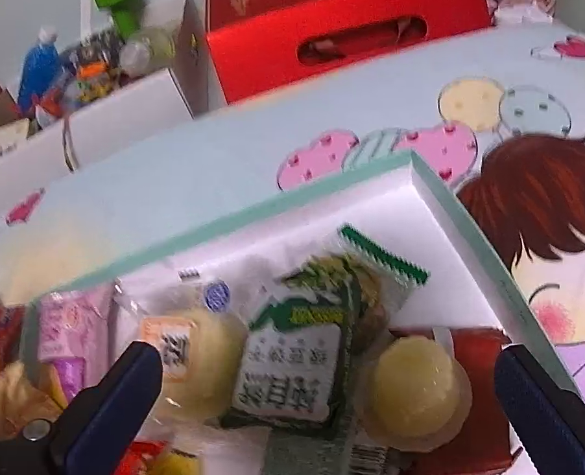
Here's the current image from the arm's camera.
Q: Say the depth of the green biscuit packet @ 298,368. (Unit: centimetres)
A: 14.8
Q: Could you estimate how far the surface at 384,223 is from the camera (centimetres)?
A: 24.0
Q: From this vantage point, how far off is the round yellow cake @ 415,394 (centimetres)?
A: 12.4
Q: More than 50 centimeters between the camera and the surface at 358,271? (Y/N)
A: N
